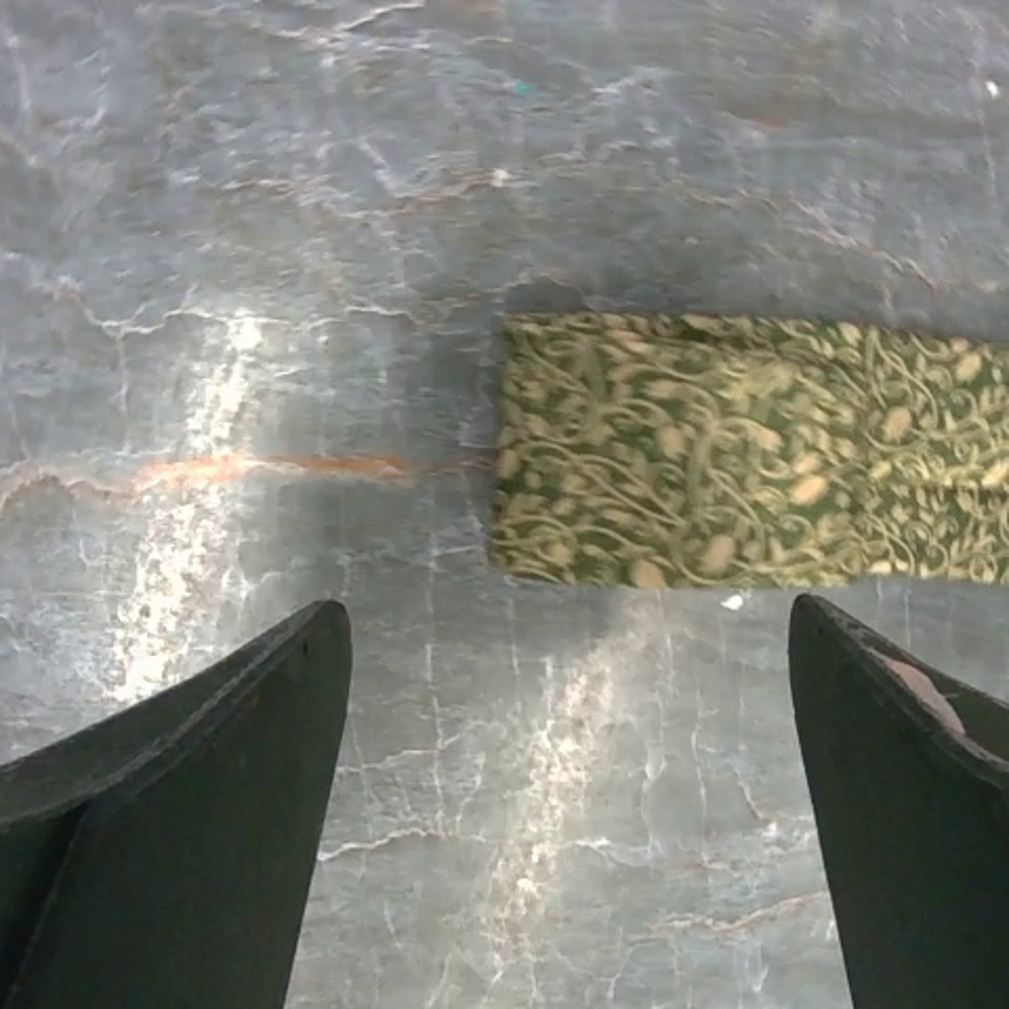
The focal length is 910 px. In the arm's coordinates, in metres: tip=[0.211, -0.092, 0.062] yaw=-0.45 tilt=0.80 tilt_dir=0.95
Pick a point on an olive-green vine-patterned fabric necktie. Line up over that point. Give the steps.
Olive-green vine-patterned fabric necktie: at (738, 450)
Spot straight below the gripper: (549, 599)
Error right in the picture ≈ 0.033 m
Error up in the picture ≈ 0.027 m
Picture right, in the arm's axes = (cos(yaw), sin(yaw)) = (cos(-0.45), sin(-0.45)) = (0.900, -0.435)
Picture up, in the arm's axes = (-sin(yaw), cos(yaw)) = (0.435, 0.900)
Move = error right * picture right + error up * picture up = 0.033 * (0.900, -0.435) + 0.027 * (0.435, 0.900) = (0.041, 0.010) m
New position = tip + move = (0.211, -0.092) + (0.041, 0.010) = (0.252, -0.082) m
Distance to move = sqrt(0.041^2 + 0.010^2) = 0.042 m
Lined up before moving (within 0.02 m)? 0.042 >= 0.02, so no
